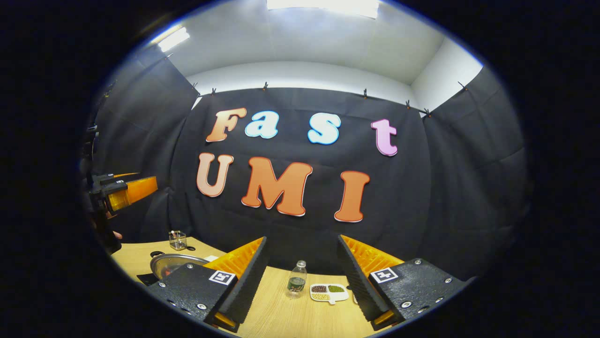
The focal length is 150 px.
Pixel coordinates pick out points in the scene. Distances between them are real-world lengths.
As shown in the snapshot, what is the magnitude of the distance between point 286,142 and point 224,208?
527mm

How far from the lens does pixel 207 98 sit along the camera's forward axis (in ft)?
2.935

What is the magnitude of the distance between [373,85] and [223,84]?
1.551 metres

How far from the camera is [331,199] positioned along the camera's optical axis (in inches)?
28.20

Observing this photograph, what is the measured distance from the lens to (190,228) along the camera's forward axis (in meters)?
0.799

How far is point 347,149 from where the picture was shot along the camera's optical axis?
29.52 inches

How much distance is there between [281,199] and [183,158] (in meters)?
0.746

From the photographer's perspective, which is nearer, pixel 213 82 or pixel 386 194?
pixel 386 194

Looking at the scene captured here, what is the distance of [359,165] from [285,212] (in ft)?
1.497

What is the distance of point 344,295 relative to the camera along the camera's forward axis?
42.6 centimetres

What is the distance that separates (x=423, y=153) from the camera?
0.690 meters

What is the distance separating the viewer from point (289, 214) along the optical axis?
0.729 meters

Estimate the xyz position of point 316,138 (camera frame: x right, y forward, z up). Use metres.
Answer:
(0.109, 0.784, 0.273)

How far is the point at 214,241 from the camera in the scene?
75.5 centimetres

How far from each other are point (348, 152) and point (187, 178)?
0.980 m

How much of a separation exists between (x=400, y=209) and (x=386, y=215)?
0.092 metres

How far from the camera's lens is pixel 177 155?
833mm

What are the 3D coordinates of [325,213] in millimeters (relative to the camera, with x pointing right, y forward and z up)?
(139, 709, -158)

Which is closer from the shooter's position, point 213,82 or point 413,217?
point 413,217

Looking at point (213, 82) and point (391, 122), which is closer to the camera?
point (391, 122)

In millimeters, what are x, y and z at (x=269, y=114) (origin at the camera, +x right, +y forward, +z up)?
(-159, 855, 482)
